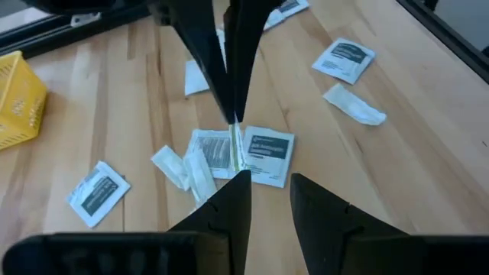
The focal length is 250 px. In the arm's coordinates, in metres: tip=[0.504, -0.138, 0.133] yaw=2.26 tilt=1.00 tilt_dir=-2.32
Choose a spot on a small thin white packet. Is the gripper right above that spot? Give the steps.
Small thin white packet: pixel (338, 96)
Spot straight below the gripper: (286, 242)
Gap right in the image ~ 0.066 m
Gap up in the image ~ 0.134 m
Image right, in the arm's axes = (cos(yaw), sin(yaw)) = (cos(2.26), sin(2.26)) = (-0.636, 0.772)
Image up, in the arm's axes = (-sin(yaw), cos(yaw)) = (-0.772, -0.636)
Move = gap right * image right + gap up * image up = 0.066 * (-0.636, 0.772) + 0.134 * (-0.772, -0.636) = (-0.145, -0.034) m
New position = tip + move = (0.504, -0.138) + (-0.145, -0.034) = (0.359, -0.172) m
Distance to move = sqrt((-0.145)**2 + (-0.034)**2) = 0.149 m
Lined up (within 0.02 m)? 0.149 >= 0.02, so no
